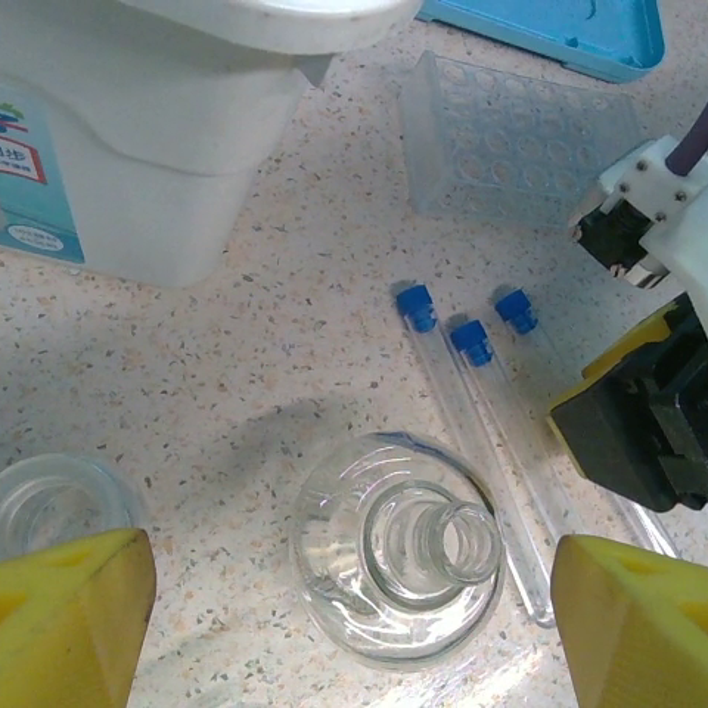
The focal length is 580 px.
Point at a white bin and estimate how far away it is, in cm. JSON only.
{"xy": [139, 111], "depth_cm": 12.6}
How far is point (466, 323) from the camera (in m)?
0.274
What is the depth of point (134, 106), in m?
0.125
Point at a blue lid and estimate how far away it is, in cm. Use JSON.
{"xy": [469, 338], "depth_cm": 27.2}
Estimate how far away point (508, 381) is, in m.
0.281
